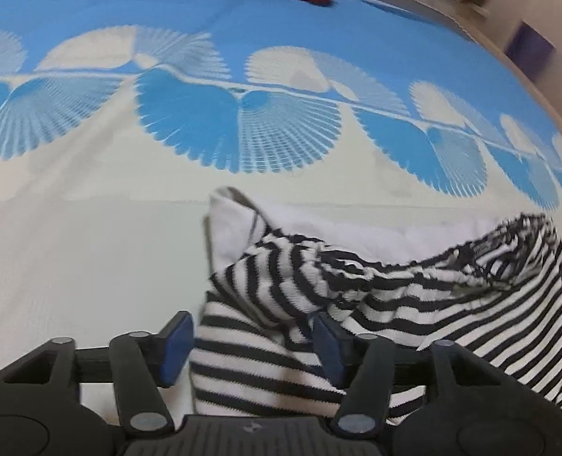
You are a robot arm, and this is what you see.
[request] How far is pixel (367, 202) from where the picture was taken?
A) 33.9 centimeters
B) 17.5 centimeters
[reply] A
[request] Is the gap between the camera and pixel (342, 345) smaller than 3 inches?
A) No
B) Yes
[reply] A
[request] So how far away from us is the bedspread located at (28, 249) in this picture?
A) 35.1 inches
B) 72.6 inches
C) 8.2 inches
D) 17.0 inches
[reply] C
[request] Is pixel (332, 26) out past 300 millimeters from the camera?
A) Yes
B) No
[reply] A
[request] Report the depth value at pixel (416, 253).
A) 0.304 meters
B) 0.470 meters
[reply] A
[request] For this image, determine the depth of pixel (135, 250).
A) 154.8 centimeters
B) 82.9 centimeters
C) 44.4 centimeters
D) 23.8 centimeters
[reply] D
